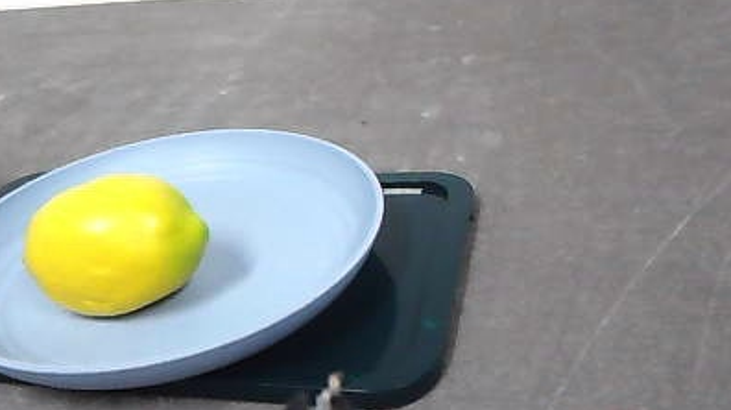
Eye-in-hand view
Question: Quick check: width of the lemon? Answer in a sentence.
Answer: In reality, the lemon is 2.8 inches wide.

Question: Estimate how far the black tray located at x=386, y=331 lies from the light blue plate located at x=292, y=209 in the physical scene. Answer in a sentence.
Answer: Measured point to point, the light blue plate located at x=292, y=209 and the black tray located at x=386, y=331 are 3.9 inches apart.

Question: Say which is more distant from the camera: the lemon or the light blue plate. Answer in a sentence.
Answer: Depth comparison of the lemon and the light blue plate: the farther is the light blue plate.

